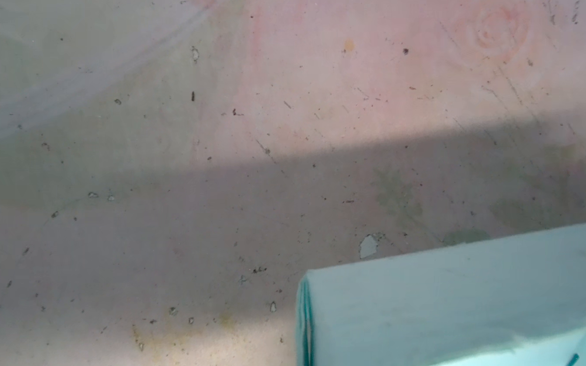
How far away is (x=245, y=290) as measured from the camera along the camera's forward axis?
154 mm

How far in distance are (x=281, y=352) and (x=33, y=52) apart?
0.200 m

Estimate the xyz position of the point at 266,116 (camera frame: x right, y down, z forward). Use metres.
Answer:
(-0.014, -0.033, 0.172)

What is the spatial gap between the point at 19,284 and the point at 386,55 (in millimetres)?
229

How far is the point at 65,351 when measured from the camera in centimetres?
14.9

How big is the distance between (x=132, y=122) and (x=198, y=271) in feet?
0.273

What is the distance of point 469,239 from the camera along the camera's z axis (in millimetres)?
159

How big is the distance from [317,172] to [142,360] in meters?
0.131

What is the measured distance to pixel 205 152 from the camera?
0.168 meters

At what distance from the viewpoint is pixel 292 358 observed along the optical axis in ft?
0.481

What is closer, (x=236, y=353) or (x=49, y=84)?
(x=236, y=353)

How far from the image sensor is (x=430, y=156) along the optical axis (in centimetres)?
16.8

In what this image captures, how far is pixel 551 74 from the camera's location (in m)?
0.177

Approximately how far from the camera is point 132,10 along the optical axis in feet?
0.599

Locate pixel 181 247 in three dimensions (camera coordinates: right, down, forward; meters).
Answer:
(-0.059, 0.033, 0.158)

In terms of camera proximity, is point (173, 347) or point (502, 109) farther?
point (502, 109)

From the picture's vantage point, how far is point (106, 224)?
0.528 feet

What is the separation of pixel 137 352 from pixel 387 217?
15.0 centimetres

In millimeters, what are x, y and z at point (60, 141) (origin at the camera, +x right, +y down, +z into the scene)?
(-122, -19, 169)

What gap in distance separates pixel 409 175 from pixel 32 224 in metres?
0.203

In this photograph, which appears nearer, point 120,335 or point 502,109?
point 120,335
